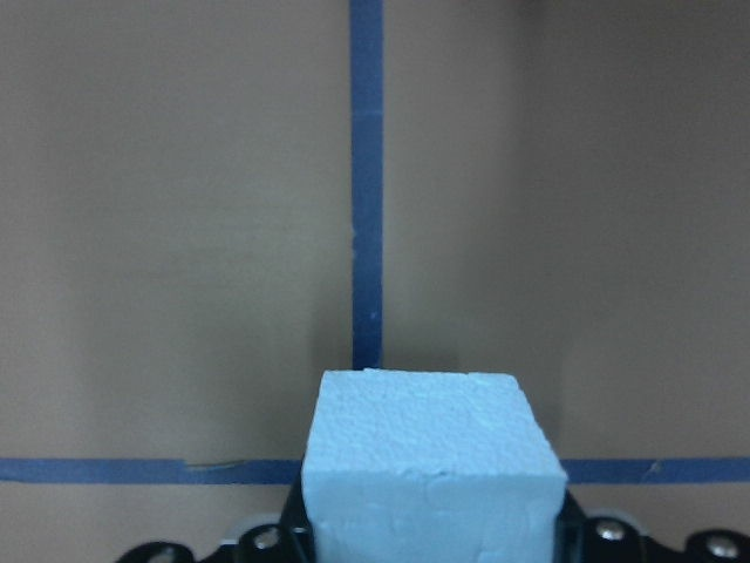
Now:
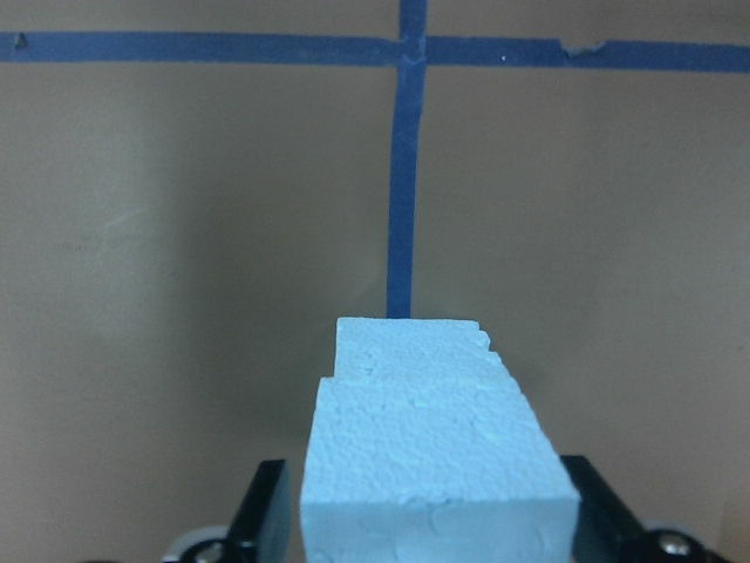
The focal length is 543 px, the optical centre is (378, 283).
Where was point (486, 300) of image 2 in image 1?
out of view
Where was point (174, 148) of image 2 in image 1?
out of view
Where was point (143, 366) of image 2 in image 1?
out of view
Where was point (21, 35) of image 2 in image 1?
[660, 461]
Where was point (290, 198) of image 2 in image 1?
out of view
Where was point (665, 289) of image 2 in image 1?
out of view
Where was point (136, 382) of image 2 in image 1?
out of view
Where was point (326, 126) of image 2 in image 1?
out of view
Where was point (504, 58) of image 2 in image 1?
out of view
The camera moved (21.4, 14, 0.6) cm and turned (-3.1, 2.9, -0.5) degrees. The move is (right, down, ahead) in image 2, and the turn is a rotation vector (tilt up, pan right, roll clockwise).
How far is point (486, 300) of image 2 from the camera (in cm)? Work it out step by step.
Same point in image 1: out of view, so can't triangulate
Estimated depth ≈ 22.3 cm
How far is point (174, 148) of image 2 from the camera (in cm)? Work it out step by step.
Same point in image 1: out of view, so can't triangulate
Estimated depth ≈ 20.3 cm
